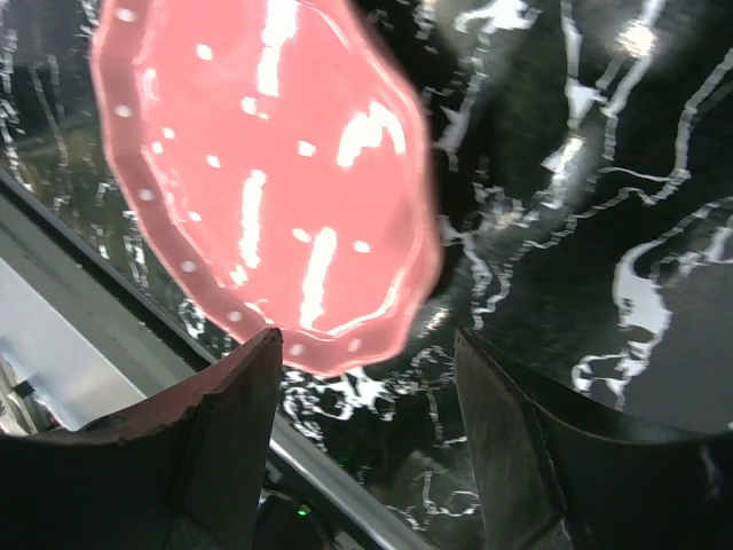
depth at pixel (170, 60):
202 millimetres
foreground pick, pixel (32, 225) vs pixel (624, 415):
pixel (624, 415)
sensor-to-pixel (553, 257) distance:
160 millimetres
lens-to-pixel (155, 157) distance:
245 millimetres
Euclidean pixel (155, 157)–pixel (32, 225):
271 millimetres
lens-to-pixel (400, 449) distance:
269 millimetres
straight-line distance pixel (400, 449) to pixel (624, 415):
208 millimetres
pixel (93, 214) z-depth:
343 millimetres
